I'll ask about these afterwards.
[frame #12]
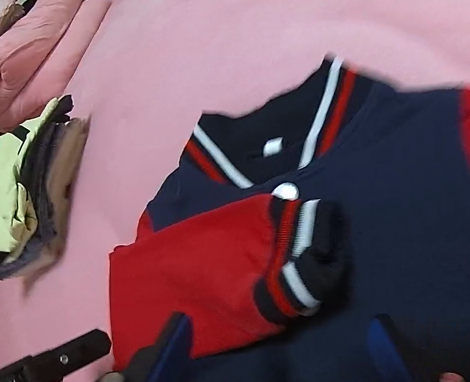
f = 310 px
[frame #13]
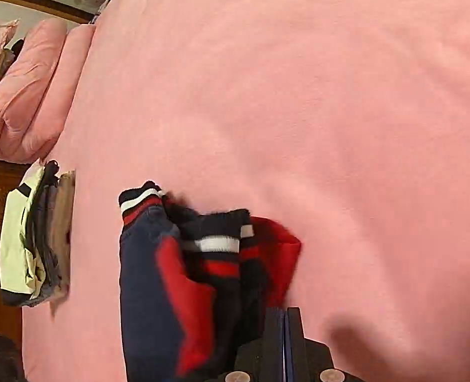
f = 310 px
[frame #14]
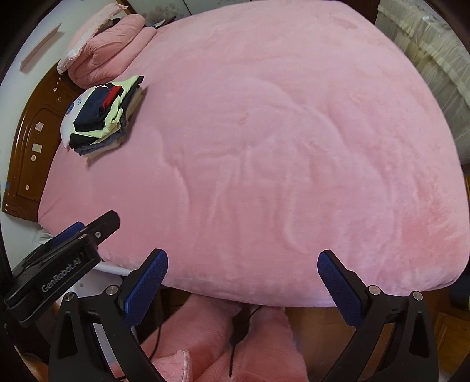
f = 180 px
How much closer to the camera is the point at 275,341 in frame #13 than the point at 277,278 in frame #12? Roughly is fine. 3 in
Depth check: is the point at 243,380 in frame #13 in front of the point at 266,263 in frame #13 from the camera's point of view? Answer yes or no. Yes
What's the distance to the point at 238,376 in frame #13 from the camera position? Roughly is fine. Approx. 3 in
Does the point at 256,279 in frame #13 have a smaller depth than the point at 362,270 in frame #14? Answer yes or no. Yes
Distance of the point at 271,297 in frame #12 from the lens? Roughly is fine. Approx. 7 in
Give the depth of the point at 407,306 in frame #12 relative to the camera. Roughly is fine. Approx. 6 in
